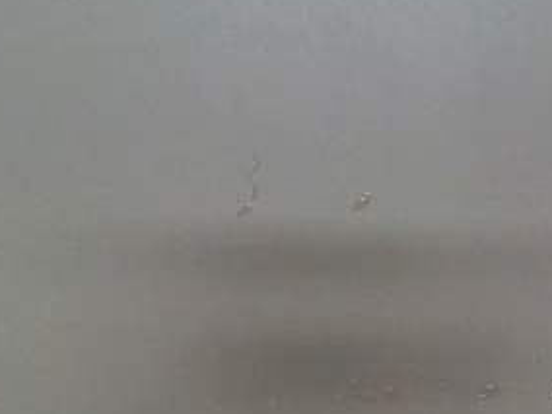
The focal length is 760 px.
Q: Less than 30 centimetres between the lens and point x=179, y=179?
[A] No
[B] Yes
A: A
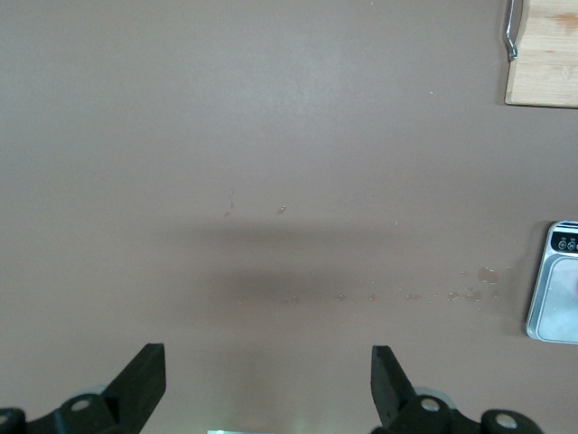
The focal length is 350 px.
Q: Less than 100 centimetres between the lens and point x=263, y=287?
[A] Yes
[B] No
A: A
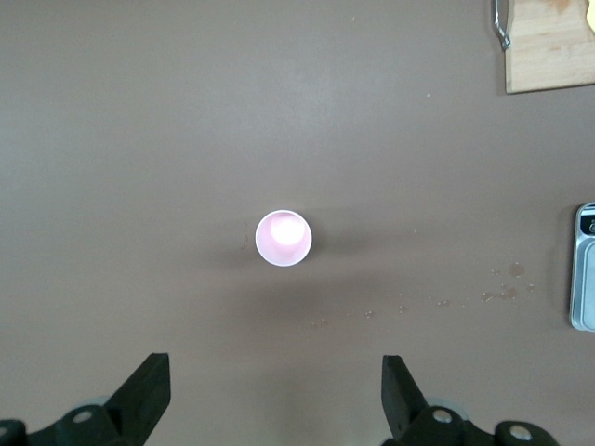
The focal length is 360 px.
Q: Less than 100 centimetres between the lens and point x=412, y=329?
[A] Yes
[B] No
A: A
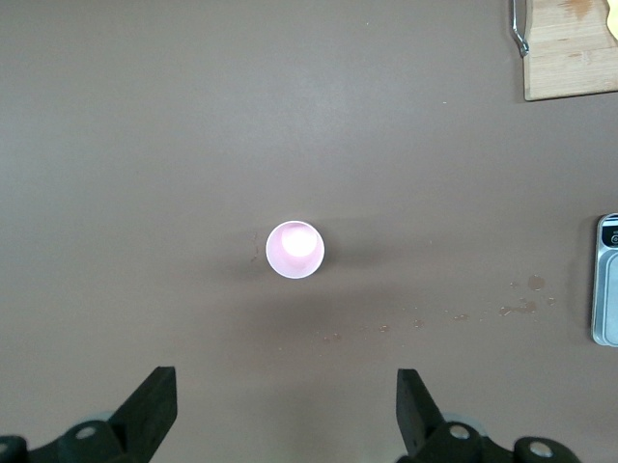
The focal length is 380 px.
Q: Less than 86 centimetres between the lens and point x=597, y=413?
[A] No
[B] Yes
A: B
